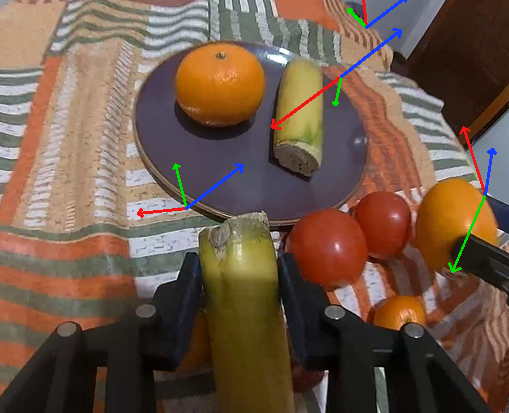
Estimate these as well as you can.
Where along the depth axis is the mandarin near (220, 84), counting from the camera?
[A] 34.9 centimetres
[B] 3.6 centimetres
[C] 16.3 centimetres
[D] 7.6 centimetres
C
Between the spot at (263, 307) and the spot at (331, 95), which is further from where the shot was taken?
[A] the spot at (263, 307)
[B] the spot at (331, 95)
B
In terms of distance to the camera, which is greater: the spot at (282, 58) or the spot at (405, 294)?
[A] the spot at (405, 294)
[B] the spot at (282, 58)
B
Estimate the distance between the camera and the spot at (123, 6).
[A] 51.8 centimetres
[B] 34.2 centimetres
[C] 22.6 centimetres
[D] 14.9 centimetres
C
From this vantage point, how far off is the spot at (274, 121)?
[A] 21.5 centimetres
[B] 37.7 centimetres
A
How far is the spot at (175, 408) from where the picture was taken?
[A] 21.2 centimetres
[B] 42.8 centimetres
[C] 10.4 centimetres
C
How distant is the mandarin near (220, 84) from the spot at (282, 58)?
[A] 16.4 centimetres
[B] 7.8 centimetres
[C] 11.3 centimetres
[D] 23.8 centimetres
C
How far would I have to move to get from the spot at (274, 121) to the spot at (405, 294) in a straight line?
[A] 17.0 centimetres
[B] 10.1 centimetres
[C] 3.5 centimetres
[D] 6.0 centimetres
A
